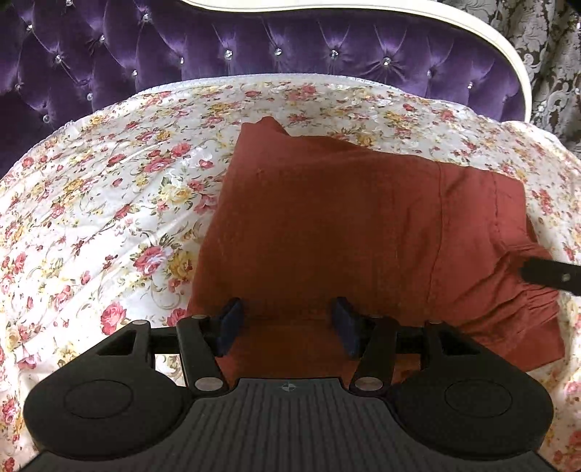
> Between the spot at (185, 311) and the floral bedspread at pixel (108, 203), what's the distance?
A. 9.8 cm
B. 4.3 cm
C. 6.5 cm
D. 14.8 cm
D.
> The floral bedspread at pixel (108, 203) further away than the pants at pixel (348, 232)?
A. No
B. Yes
B.
> Determine whether the spot at (455, 268) is positioned at a distance of less than 30 cm from the camera.
A. Yes
B. No
A.
> Camera distance of the spot at (130, 374)?
A. 24.4 cm
B. 5.8 cm
C. 11.9 cm
B.
